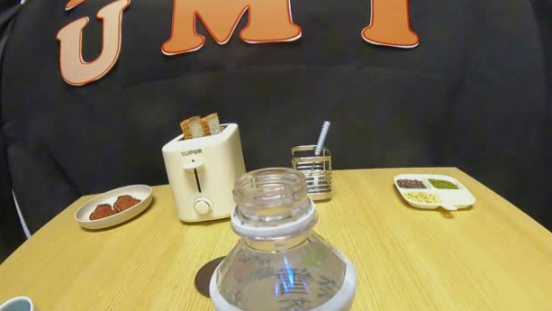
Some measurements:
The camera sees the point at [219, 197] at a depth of 18.8 inches.
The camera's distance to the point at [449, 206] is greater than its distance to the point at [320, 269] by 13.9 inches.
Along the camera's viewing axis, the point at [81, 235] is 18.8 inches out.
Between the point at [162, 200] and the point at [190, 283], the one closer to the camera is the point at [190, 283].
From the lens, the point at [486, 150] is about 27.2 inches away.
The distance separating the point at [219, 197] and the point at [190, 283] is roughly 7.2 inches.
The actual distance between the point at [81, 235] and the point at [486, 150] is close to 40.2 inches.
